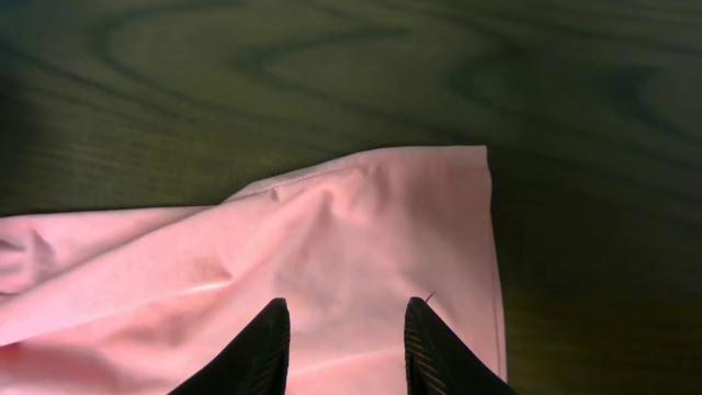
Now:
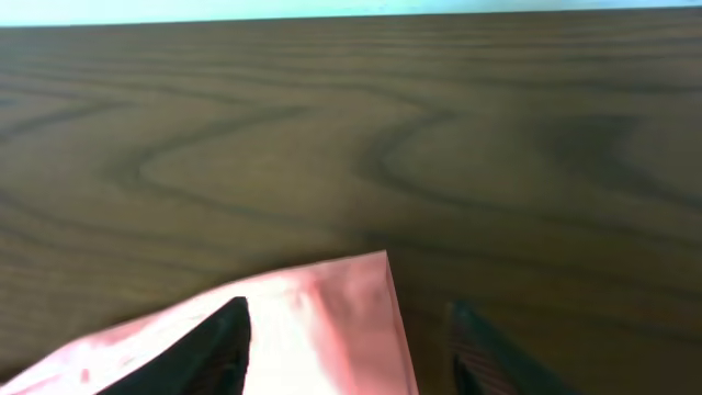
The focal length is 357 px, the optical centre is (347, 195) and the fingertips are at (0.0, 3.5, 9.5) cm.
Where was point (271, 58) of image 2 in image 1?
out of view
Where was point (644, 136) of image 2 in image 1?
[655, 83]
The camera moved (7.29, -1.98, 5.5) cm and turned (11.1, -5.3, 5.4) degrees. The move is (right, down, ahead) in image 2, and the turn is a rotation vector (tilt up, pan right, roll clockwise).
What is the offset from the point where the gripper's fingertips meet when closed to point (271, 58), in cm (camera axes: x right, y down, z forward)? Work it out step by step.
Match in image 1: out of view, so can't triangulate
Depth ≈ 20.5 cm
Right of the camera = (x - centre x) × depth / focal length = (271 - 347) × 20.5 / 357 = -4.4 cm
Down from the camera = (y - centre y) × depth / focal length = (58 - 195) × 20.5 / 357 = -7.9 cm
From the fingertips = (right, down, depth) - fingertips = (-4.4, -7.9, 20.5) - (0.0, 3.5, 9.5) = (-4.4, -11.4, 11.0) cm
Between the fingers? no
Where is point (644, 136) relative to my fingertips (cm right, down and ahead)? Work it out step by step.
Match in image 1: (655, 83)
Lens distortion: small
With the camera's turn undone = (655, 83) rotated by (-11.1, 5.3, -5.4) degrees = (690, 119)
Disparity in x = 690 - 644 = 46 px
Pixels from centre = 690 - 347 = 343 px
Depth = (focal length × move right - pixels from centre × move ahead) / disparity = (357 × 7.29 - 343 × 5.5) / 46 = (2602.53 - 1886.5) / 46 = 716.03 / 46 = 15.6 cm
Right of the camera ≈ 13.2 cm
Down from the camera ≈ -2.6 cm
From the fingertips = (right, down, depth) - fingertips = (13.2, -2.6, 15.6) - (0.0, 3.5, 9.5) = (13.2, -6.1, 6.1) cm
Between the fingers? no
